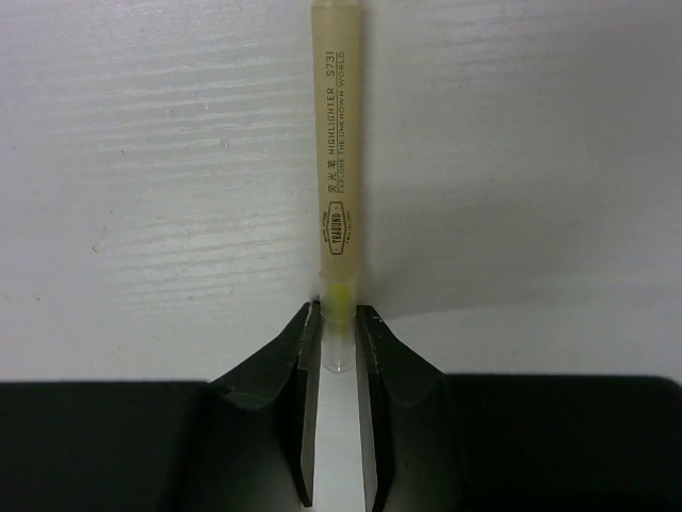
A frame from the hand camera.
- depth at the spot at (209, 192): 13.0 centimetres
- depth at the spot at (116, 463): 3.0 centimetres
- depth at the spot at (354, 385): 16.7 centimetres
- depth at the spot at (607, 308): 14.1 centimetres
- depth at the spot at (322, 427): 18.1 centimetres
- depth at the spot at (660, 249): 12.9 centimetres
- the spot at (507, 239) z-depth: 13.1 centimetres
